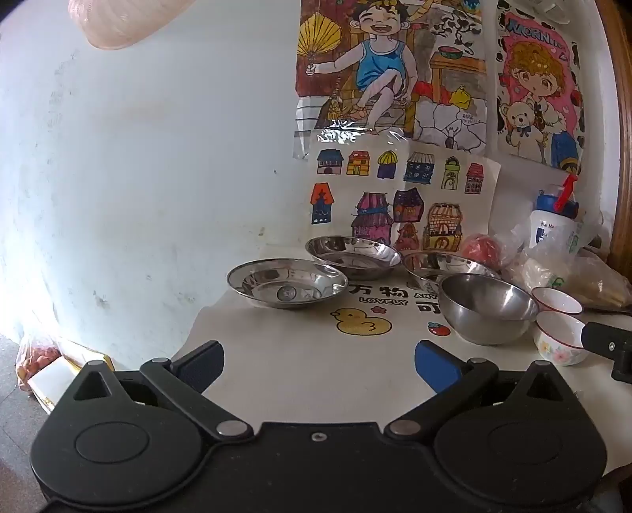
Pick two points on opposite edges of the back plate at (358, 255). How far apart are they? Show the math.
True size: about 14.8 cm
Edges: (306, 249), (396, 267)
Apparent size = sqrt((396 - 306)^2 + (267 - 249)^2) = 92 px
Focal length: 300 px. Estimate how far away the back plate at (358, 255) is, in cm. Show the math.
Distance = focal length * true size / apparent size = 300 * 14.8 / 92 = 48.3 cm
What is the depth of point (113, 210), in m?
0.612
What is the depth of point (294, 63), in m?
0.462
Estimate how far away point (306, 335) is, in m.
0.305
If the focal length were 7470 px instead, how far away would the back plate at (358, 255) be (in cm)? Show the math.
Distance = focal length * true size / apparent size = 7470 * 14.8 / 92 = 1201.7 cm
